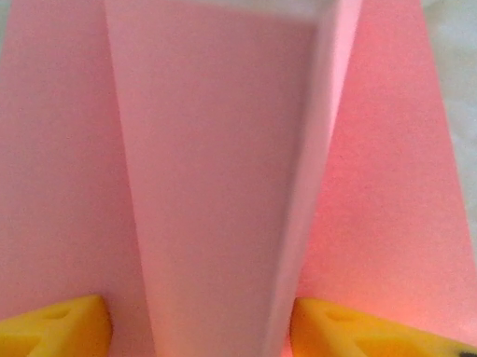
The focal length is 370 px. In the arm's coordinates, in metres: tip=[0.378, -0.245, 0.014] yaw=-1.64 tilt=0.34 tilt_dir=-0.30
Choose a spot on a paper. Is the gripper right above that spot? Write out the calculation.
Paper: at (207, 185)
Going straight down, the gripper lands at: (197, 314)
Error right in the image ≈ 0.002 m
Error up in the image ≈ 0.034 m
Image right, in the arm's axes = (cos(yaw), sin(yaw)) = (cos(-1.64), sin(-1.64)) = (-0.069, -0.998)
Image up, in the arm's axes = (-sin(yaw), cos(yaw)) = (0.998, -0.069)
Move = error right × image right + error up × image up = 0.002 × (-0.069, -0.998) + 0.034 × (0.998, -0.069) = (0.034, -0.004) m
New position = tip + move = (0.378, -0.245) + (0.034, -0.004) = (0.412, -0.249) m
Length of the move = √(0.034² + (-0.004)²) = 0.034 m
Lined up (within 0.02 m)? 0.034 ≥ 0.02, so no
